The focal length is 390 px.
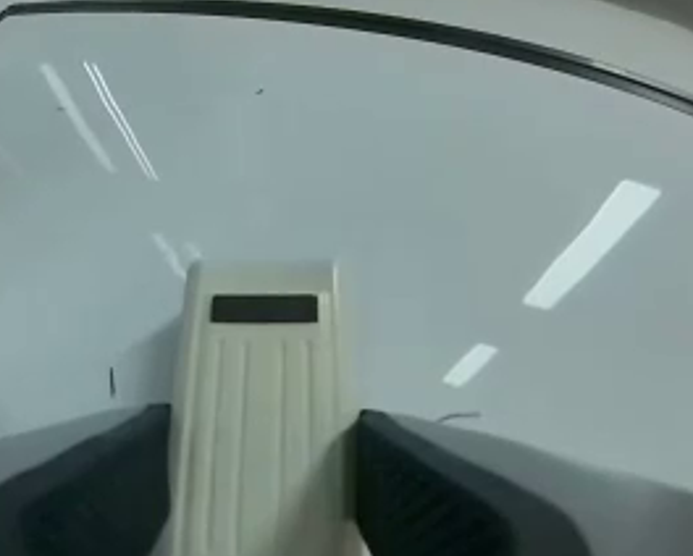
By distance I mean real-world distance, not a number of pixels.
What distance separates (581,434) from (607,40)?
1.016 meters

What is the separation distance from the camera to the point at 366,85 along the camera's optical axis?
218 millimetres

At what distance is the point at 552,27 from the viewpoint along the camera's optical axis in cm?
78.3

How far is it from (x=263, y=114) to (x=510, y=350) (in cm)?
16.8

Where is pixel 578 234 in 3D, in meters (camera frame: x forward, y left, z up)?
(0.173, -0.105, 0.017)

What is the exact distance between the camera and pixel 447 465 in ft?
0.241

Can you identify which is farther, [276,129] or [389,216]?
[276,129]

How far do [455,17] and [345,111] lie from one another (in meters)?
0.800

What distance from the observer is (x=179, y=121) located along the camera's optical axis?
0.201 meters

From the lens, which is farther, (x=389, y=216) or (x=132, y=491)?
(x=389, y=216)

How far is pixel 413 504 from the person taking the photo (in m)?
0.078

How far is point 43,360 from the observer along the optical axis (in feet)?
0.441

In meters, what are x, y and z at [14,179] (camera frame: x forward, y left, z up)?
(0.180, 0.198, 0.055)

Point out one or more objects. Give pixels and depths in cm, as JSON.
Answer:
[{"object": "eraser", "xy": [258, 444], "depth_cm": 10.0}, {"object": "board", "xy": [599, 234], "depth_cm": 17.3}]

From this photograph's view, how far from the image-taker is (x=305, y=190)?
17.9 centimetres

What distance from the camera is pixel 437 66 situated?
228 millimetres

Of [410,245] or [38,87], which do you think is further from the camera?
[38,87]

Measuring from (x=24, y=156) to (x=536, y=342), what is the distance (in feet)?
0.959
